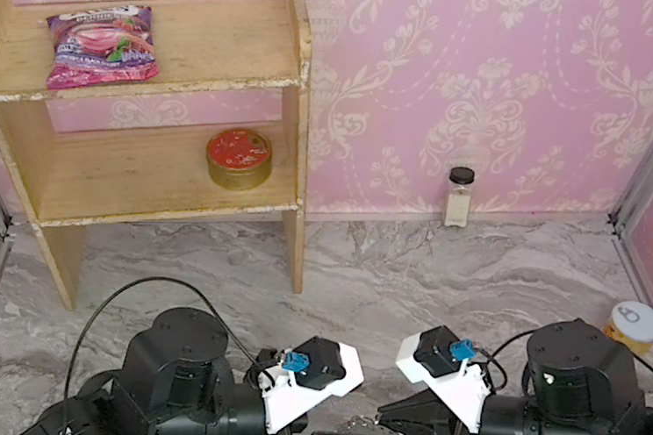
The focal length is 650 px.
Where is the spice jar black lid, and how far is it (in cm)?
(460, 178), 117.3 cm
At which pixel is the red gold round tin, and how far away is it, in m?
(238, 160), 0.965 m
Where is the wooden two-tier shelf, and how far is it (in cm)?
(70, 181), 99.0 cm
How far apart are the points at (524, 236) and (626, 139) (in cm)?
23.4
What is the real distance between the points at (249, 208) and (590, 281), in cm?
62.3
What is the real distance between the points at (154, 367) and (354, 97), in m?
0.753
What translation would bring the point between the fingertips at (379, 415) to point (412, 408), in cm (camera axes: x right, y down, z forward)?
2.4, -1.5, -4.1
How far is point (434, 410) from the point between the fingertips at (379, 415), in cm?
7.6
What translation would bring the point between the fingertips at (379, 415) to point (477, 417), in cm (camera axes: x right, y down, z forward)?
7.2, -1.4, -7.9
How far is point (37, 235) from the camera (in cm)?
96.0
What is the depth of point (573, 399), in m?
0.483
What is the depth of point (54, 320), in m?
1.090
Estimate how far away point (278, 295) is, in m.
1.119
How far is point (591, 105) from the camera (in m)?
1.085
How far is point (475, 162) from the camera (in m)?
1.179
